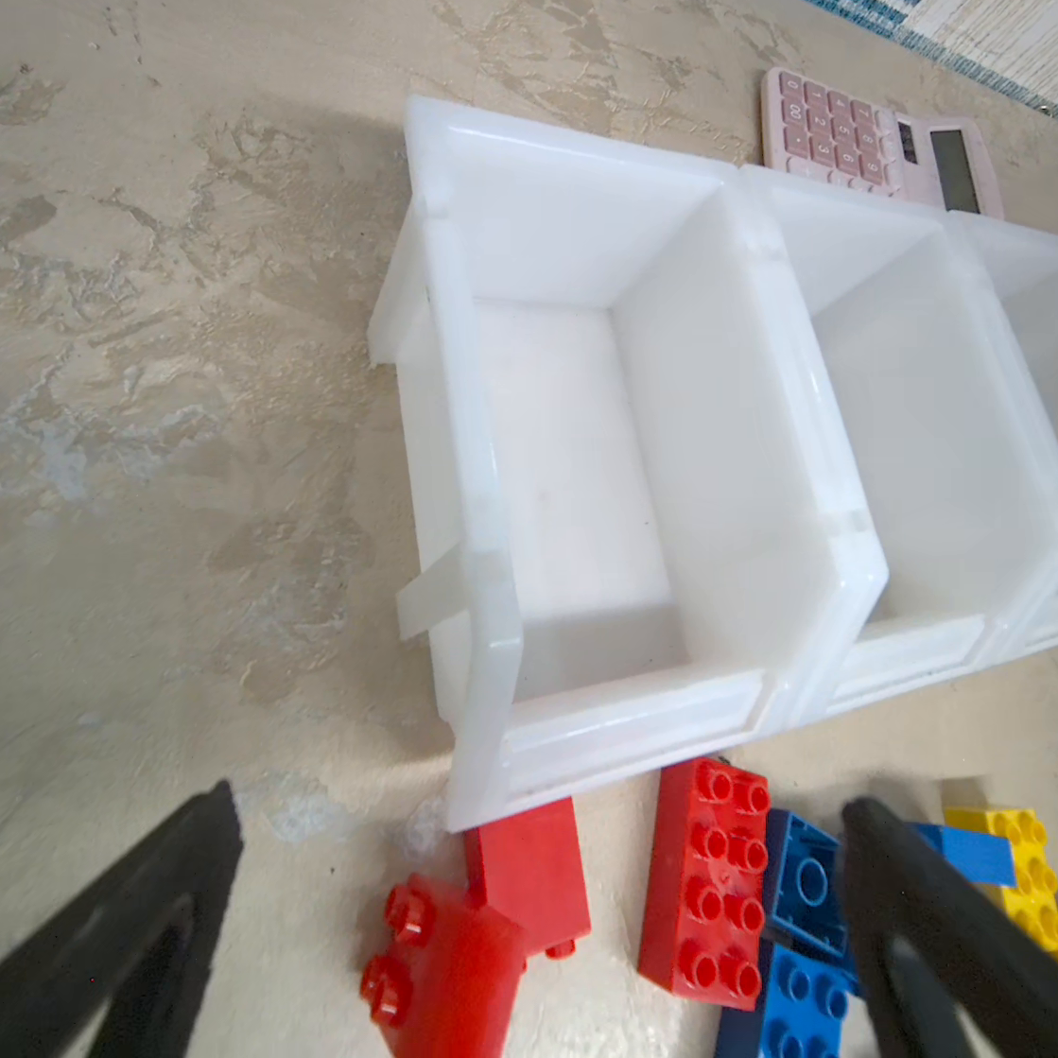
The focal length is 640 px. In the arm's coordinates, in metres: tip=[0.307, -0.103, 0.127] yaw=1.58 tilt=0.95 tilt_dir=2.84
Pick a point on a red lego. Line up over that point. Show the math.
Red lego: at (706, 918)
Where the gripper would land: (382, 809)
Error right in the image ≈ 0.100 m
Error up in the image ≈ -0.030 m
Image right, in the arm's axes = (cos(yaw), sin(yaw)) = (cos(1.58), sin(1.58)) = (-0.009, 1.000)
Image up, in the arm's axes = (-sin(yaw), cos(yaw)) = (-1.000, -0.009)
Move = error right × image right + error up × image up = 0.100 × (-0.009, 1.000) + (-0.030) × (-1.000, -0.009) = (0.029, 0.100) m
Goal = tip + move = (0.307, -0.103) + (0.029, 0.100) = (0.336, -0.003) m
Length of the move = √(0.029² + 0.100²) = 0.104 m
Lined up before the move (within 0.02 m)? 0.104 ≥ 0.02, so no
